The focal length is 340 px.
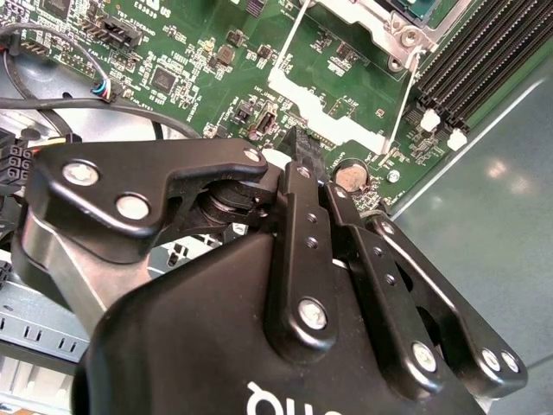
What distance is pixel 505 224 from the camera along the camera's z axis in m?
0.228

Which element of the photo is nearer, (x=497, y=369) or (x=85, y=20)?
(x=497, y=369)

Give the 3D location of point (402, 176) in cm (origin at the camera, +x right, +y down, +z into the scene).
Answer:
(8.2, -1.9, 22.0)

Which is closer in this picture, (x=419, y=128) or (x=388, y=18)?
(x=388, y=18)

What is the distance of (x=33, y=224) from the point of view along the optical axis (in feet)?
0.235

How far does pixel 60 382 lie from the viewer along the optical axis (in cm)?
48.0

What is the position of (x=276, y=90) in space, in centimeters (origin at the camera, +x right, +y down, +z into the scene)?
(0.1, -6.3, 18.8)

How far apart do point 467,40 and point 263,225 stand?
5.67 inches

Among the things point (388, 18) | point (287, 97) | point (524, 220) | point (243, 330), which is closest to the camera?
point (243, 330)

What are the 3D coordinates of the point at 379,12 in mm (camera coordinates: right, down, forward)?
(50, -91, 160)

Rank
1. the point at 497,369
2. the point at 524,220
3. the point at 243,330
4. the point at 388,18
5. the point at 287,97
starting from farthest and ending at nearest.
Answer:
the point at 524,220 > the point at 287,97 > the point at 388,18 > the point at 497,369 > the point at 243,330

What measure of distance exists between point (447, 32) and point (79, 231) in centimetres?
18.4

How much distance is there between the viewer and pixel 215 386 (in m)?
0.054

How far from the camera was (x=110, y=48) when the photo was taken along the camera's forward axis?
7.02 inches

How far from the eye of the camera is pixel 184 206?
0.103 m

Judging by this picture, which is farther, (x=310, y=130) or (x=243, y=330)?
(x=310, y=130)

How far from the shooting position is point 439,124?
18.4 centimetres

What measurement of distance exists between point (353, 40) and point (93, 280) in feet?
0.536

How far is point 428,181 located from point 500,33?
86 mm

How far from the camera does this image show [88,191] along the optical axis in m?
0.069

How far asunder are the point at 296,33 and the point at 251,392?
0.545ft

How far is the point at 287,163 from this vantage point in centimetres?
13.2
